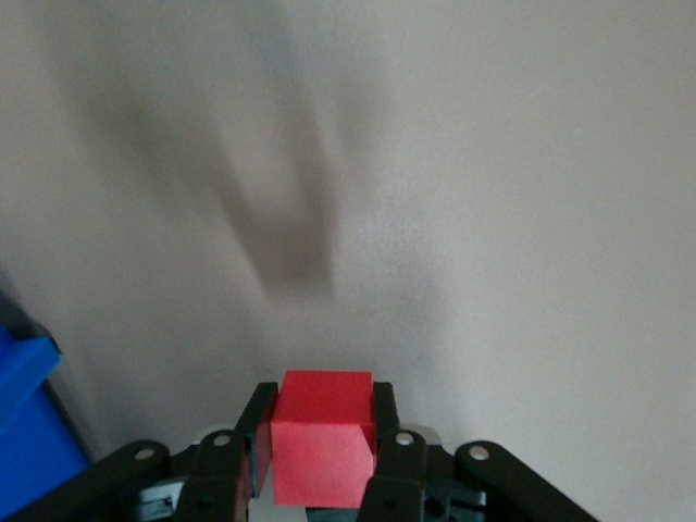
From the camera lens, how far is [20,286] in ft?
0.72

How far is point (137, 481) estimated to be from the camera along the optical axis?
10.1cm

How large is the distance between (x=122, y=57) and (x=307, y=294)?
0.452 feet

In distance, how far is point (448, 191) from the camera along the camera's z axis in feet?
0.68

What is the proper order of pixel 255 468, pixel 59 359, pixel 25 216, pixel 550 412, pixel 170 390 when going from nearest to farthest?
pixel 255 468 → pixel 25 216 → pixel 59 359 → pixel 170 390 → pixel 550 412

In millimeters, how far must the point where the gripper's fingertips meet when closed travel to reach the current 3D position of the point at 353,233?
94

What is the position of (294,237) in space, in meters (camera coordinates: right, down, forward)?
(-0.029, -0.014, 0.215)

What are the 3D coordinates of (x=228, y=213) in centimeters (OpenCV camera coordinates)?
(-6.0, -2.5, 20.7)

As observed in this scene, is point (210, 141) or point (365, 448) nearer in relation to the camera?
point (365, 448)

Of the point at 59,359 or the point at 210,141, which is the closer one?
the point at 210,141

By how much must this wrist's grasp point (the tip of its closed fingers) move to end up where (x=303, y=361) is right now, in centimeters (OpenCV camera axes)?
(-1.8, -0.5, 8.6)

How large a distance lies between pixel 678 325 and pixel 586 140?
0.14 m

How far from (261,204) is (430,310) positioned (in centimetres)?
11.0

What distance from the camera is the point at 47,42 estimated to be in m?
0.17

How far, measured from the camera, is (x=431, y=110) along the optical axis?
0.19 m

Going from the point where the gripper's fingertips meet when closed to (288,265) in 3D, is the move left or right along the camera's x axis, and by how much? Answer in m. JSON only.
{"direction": "left", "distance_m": 0.023}

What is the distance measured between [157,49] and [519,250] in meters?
0.20

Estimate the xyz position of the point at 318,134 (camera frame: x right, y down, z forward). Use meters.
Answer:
(-0.015, -0.060, 0.192)

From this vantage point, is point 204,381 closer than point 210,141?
No

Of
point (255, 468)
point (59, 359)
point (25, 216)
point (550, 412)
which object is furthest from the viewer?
point (550, 412)

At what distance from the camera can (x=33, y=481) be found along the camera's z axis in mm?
213

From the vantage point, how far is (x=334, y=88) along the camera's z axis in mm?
184

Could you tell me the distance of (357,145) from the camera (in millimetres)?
195

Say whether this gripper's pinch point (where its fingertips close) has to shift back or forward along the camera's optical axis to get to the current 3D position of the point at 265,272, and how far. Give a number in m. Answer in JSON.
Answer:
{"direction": "forward", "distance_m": 0.059}

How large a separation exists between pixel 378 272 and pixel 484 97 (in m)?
0.10

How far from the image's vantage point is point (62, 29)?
0.17 meters
